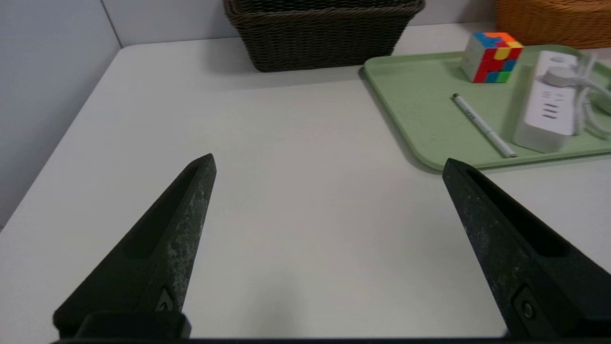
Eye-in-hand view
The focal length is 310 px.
depth of the table @ (286, 191) (cm):
32
lens-to-point (202, 304) distance (cm):
24
farther one between point (303, 18) and point (230, 232):
point (303, 18)
depth difference (point (269, 25) farther than point (361, 225)) (cm):
14
